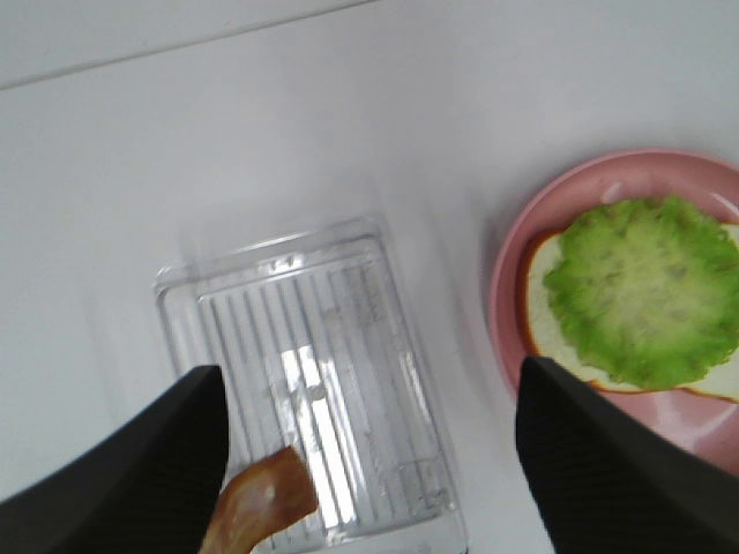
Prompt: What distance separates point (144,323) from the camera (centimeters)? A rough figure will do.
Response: 37

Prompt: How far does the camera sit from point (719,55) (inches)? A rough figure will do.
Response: 15

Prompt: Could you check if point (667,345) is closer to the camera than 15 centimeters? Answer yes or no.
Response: no

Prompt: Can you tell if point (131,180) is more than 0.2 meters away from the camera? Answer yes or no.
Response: yes

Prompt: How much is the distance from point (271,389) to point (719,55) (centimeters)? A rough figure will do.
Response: 37

